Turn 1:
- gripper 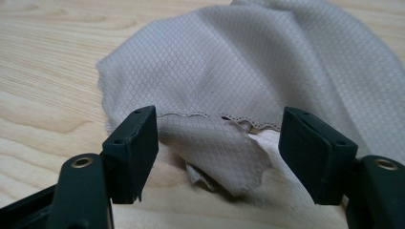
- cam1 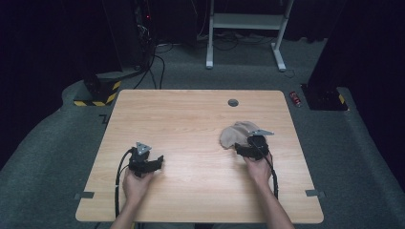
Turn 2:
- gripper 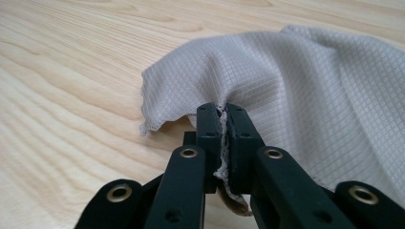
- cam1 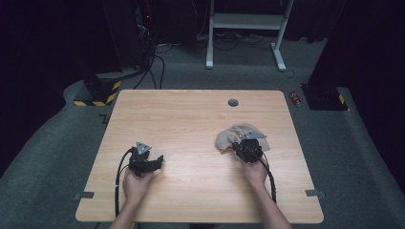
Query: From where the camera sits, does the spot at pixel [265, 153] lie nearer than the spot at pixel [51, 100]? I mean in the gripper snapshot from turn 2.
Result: yes
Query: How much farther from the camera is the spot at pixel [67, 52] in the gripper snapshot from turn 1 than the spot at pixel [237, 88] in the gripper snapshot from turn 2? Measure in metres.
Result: 0.058m
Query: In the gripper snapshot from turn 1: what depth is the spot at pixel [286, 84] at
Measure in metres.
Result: ~0.114m
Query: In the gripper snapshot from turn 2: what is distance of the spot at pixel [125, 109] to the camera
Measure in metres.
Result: ~0.152m
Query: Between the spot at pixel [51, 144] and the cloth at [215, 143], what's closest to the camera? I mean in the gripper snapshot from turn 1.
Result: the cloth at [215, 143]
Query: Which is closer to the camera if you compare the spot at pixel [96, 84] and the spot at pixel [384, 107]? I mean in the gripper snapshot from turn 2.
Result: the spot at pixel [384, 107]
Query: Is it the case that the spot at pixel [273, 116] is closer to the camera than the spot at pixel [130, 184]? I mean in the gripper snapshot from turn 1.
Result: no
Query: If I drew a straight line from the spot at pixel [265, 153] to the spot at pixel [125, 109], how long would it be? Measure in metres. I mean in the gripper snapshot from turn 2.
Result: ~0.114m
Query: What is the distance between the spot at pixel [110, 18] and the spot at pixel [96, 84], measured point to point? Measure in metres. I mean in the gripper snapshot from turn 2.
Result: ~0.087m
